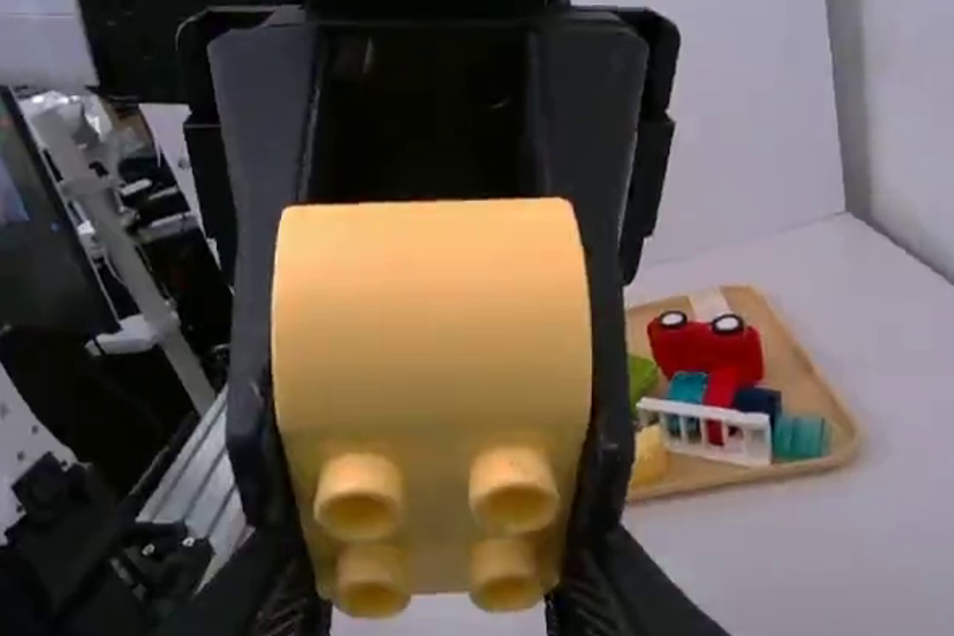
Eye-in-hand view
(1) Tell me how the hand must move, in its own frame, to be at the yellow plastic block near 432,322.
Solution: Left: 0.00 m, up: 0.04 m, back: 0.01 m.
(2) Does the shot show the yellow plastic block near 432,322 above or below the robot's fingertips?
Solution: Above.
